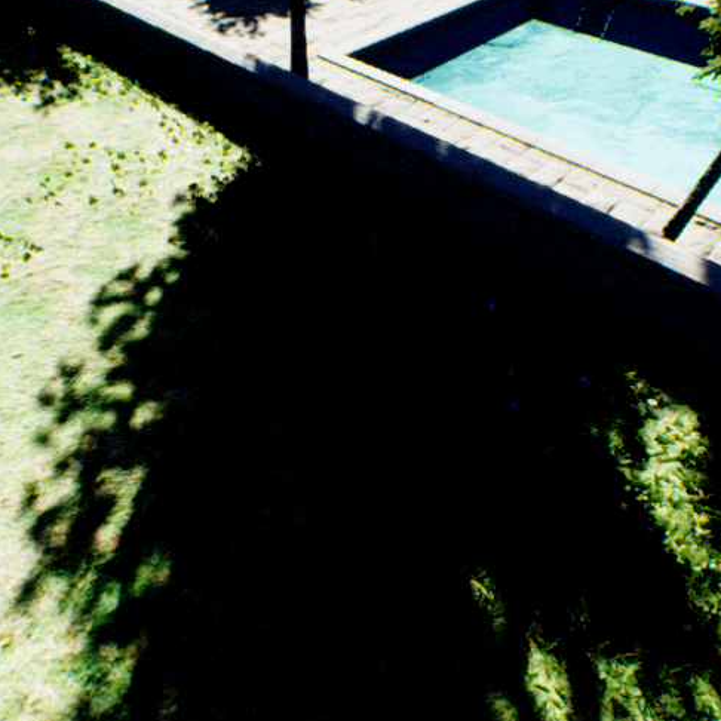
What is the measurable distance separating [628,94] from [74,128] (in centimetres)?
1280

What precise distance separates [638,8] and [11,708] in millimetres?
15812

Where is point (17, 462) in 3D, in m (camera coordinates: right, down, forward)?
(-2.69, 0.79, 3.51)

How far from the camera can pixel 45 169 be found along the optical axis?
19.3 feet

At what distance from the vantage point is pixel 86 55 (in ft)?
26.3

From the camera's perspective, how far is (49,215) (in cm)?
533

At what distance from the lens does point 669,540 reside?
139 inches

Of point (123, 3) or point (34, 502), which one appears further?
point (123, 3)

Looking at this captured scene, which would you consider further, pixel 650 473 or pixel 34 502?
pixel 650 473

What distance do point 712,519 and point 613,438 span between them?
0.82 metres

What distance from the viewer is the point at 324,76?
7926 millimetres

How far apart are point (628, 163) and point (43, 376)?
39.8 feet

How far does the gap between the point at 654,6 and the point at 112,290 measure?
13.4 metres

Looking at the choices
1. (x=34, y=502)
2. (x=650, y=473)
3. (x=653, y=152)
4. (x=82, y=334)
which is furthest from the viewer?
(x=653, y=152)

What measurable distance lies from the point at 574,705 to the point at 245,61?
7422 mm

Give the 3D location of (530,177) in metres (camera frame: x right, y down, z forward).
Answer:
(2.17, -2.39, 6.37)

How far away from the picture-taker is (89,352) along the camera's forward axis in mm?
4185

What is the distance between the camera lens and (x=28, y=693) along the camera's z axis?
8.74 ft

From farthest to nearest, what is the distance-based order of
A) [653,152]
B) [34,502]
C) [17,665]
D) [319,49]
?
[653,152] > [319,49] > [34,502] > [17,665]

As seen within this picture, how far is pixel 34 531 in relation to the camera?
3.21m

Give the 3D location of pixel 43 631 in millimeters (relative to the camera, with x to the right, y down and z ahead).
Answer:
(-2016, 1713, 2857)

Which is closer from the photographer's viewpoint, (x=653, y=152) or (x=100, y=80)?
(x=100, y=80)

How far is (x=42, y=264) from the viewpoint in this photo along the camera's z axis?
4.83 metres
